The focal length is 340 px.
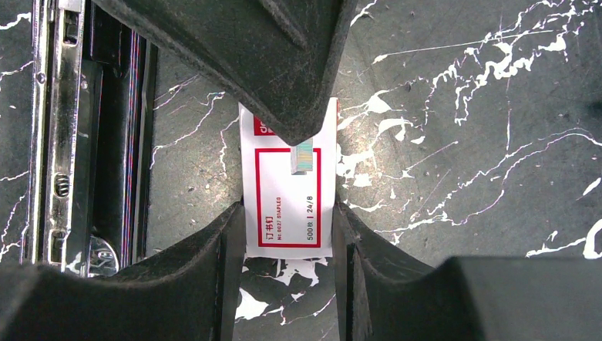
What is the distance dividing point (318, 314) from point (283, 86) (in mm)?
118

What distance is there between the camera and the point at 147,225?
0.509 ft

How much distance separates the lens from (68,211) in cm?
12.1

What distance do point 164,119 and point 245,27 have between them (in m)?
0.085

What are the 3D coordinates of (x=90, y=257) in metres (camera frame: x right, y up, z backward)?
(-0.091, -0.038, -0.145)

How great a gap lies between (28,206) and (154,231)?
4.9 cm

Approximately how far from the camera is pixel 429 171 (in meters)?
0.150

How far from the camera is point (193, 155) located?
0.149 metres

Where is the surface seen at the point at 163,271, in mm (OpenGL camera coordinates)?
(-30, -22, -73)

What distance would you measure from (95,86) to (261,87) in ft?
0.237

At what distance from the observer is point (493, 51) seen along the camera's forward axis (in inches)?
5.56

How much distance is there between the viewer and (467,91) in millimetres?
144

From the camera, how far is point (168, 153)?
14.9 cm

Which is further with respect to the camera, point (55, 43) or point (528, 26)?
point (528, 26)

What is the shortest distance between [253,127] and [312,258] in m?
0.068

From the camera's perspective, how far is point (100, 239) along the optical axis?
145 millimetres

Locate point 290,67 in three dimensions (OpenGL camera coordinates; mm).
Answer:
(-3, 27, -87)

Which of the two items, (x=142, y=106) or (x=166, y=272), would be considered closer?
(x=166, y=272)

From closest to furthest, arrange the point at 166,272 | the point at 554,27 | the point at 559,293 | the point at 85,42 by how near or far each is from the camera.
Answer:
the point at 559,293
the point at 166,272
the point at 85,42
the point at 554,27

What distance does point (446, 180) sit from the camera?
5.95 inches

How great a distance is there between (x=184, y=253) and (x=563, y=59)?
0.557 ft

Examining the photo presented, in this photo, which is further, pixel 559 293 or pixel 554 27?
pixel 554 27

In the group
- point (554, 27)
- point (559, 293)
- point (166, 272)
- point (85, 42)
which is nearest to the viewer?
point (559, 293)
